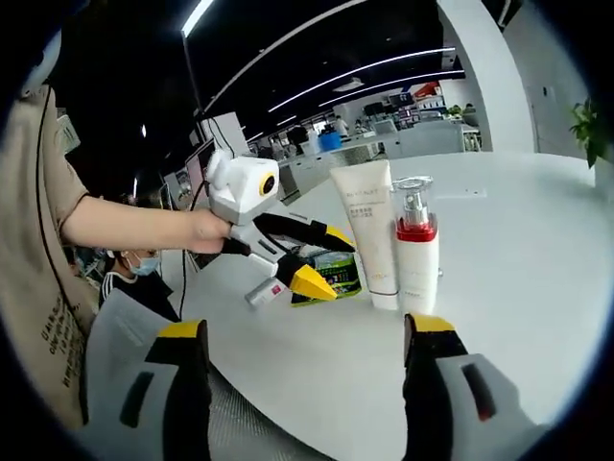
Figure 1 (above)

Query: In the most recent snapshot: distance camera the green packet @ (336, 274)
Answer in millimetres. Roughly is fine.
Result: 338 millimetres
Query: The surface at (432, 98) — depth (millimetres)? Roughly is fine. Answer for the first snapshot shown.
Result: 3570 millimetres
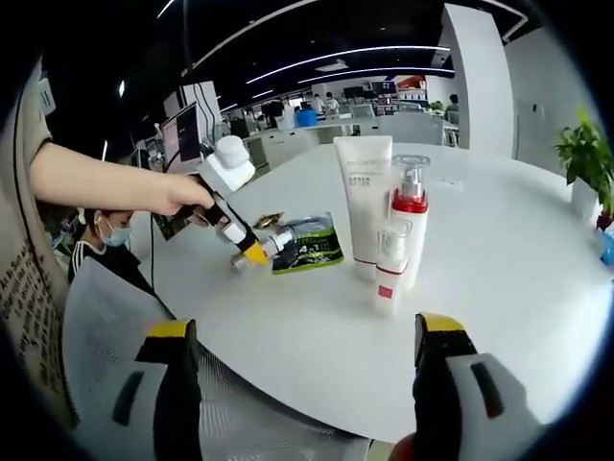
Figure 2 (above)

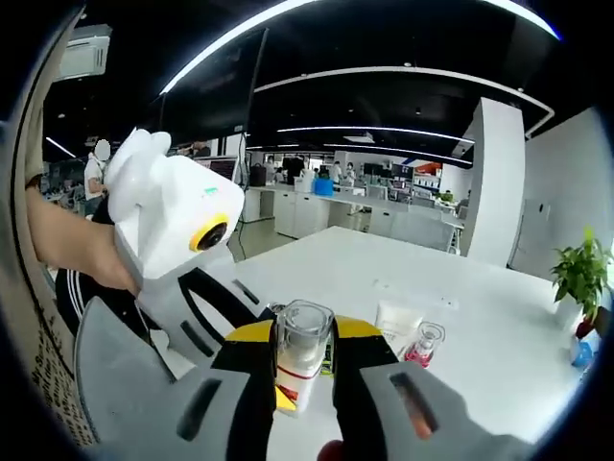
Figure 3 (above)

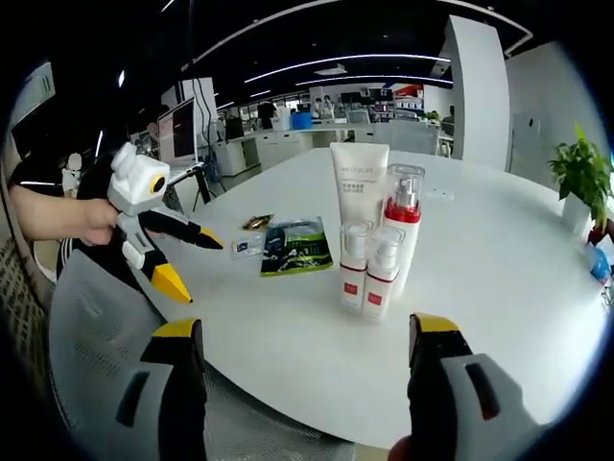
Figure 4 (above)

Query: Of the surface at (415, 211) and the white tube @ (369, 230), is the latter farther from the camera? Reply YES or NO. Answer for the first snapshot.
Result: YES
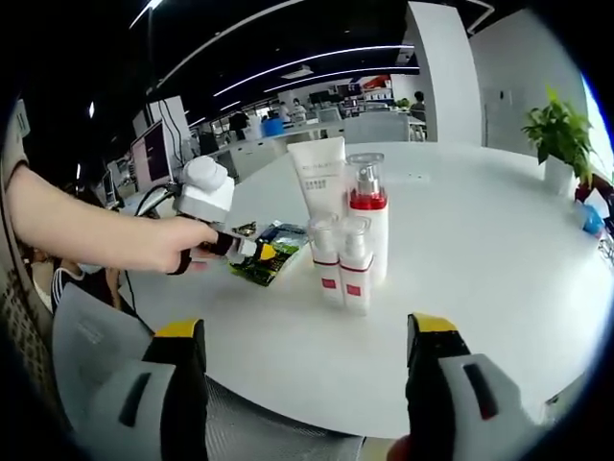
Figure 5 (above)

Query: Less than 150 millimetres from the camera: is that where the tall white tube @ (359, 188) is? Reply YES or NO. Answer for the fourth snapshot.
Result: NO
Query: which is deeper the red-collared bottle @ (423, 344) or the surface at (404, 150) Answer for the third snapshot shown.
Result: The surface at (404, 150)
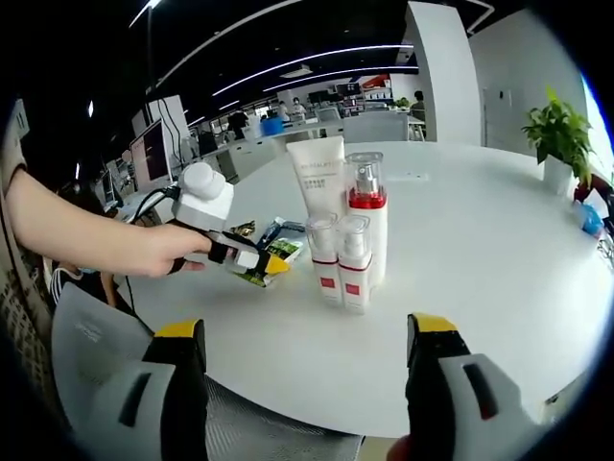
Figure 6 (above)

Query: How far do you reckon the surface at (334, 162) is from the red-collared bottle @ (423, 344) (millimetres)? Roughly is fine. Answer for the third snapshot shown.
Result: 5292 millimetres
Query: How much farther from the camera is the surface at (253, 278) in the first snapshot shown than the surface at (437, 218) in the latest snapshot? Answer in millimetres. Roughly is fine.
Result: 96 millimetres
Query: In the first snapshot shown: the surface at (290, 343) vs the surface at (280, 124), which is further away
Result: The surface at (280, 124)
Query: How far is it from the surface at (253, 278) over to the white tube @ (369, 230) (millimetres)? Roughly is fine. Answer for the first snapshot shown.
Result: 312 millimetres
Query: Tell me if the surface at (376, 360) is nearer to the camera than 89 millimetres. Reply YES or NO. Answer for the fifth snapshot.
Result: NO
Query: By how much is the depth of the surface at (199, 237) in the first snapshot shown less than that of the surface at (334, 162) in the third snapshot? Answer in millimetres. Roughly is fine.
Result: 4862 millimetres
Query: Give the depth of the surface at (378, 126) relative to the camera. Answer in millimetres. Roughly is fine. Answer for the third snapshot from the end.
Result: 1109 millimetres
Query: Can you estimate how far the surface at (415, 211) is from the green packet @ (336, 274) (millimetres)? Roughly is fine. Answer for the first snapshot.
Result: 212 millimetres
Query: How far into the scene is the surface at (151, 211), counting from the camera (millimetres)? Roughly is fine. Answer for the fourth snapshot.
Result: 210 millimetres
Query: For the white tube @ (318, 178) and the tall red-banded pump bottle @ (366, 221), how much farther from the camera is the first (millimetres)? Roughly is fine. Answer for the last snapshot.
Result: 37 millimetres
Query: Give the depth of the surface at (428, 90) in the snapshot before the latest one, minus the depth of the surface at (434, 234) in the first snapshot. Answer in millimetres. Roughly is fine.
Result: 1606 millimetres
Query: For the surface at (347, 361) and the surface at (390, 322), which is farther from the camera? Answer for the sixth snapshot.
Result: The surface at (390, 322)
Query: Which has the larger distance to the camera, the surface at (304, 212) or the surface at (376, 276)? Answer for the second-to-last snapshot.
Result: The surface at (304, 212)
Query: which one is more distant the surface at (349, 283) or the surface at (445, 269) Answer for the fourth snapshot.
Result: The surface at (445, 269)
